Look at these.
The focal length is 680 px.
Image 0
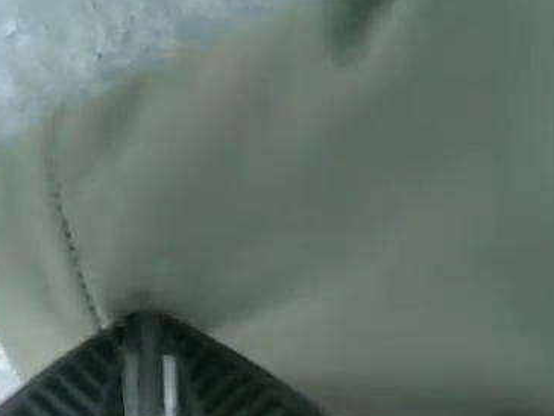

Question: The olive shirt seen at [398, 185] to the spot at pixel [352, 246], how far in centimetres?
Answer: about 1.4 centimeters

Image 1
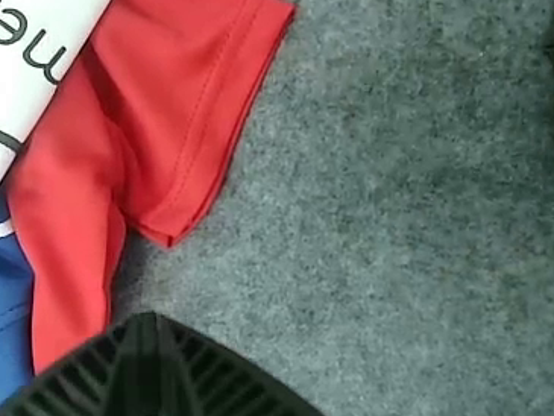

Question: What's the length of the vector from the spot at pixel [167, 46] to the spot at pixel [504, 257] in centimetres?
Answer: about 14.2 centimeters

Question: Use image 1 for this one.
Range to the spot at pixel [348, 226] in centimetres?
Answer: about 25.6 centimeters

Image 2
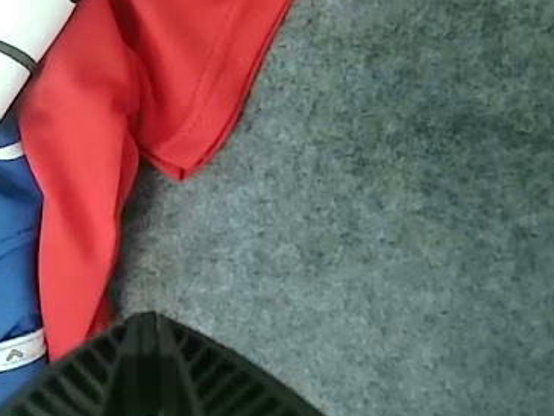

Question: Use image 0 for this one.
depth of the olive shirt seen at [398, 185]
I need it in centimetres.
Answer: about 12.3 centimeters

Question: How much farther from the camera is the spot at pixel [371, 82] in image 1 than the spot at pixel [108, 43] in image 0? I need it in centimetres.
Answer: 13.5 centimeters

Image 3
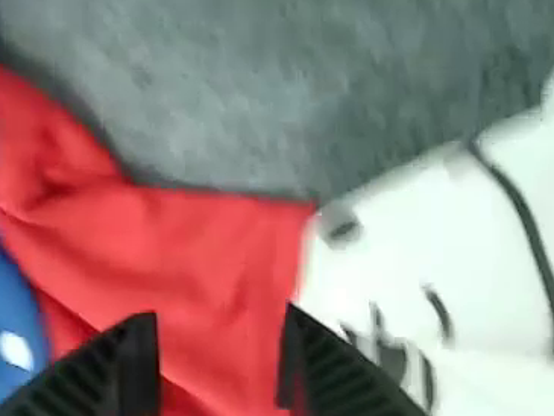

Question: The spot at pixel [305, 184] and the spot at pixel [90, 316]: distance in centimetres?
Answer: about 7.8 centimeters

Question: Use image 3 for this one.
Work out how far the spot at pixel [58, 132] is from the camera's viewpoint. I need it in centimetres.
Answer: about 19.7 centimeters

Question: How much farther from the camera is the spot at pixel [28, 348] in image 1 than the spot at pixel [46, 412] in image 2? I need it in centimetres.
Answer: 12.7 centimeters

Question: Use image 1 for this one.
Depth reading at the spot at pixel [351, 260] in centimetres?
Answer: about 25.6 centimeters

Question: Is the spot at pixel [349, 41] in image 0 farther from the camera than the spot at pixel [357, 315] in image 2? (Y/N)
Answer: N

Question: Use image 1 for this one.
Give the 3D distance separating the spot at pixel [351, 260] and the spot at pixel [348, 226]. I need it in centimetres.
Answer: about 1.2 centimeters

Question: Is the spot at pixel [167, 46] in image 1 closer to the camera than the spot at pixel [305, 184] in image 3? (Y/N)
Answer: N

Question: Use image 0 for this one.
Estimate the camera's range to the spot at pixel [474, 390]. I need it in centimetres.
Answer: about 13.6 centimeters

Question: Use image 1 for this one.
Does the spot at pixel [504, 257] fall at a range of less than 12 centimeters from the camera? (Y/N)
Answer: N

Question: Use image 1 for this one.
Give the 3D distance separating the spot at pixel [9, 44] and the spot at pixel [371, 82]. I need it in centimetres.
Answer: about 12.9 centimeters

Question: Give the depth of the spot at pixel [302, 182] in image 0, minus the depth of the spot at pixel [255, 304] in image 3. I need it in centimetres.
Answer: -9.2 centimeters

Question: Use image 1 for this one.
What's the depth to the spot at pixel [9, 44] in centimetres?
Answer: about 22.2 centimeters

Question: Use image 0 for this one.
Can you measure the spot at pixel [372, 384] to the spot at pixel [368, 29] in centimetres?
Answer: about 6.6 centimeters

